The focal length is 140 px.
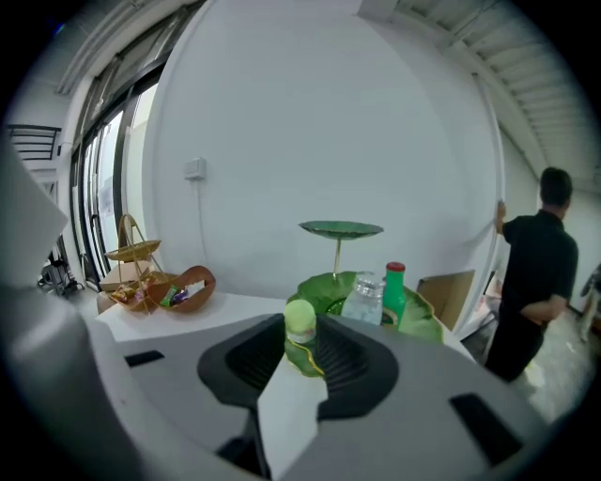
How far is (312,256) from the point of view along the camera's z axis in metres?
0.569

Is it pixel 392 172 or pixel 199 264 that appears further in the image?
pixel 199 264

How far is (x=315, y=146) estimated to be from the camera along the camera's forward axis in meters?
0.469

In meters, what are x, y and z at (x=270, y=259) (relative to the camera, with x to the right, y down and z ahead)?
(-0.125, 0.068, 0.574)

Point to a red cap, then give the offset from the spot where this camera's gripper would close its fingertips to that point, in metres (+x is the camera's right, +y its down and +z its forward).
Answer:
[395,267], offset (0.103, -0.029, 0.022)

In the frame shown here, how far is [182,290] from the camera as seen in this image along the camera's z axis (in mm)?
406

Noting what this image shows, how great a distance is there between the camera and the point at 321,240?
0.556m

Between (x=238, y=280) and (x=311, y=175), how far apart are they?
1.758 ft

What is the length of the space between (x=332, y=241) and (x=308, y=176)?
0.885ft

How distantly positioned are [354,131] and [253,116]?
402 millimetres

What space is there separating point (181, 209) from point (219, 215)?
0.685ft

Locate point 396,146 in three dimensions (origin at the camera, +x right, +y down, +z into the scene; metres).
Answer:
(0.399, -0.407, 0.459)

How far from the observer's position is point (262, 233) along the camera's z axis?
0.550 m

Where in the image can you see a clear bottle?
(363, 299)

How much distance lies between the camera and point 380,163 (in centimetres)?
48.2

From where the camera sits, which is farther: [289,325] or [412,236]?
[412,236]

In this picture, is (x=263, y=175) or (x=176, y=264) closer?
(x=263, y=175)

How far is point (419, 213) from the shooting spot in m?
0.532

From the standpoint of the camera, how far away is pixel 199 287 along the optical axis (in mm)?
446
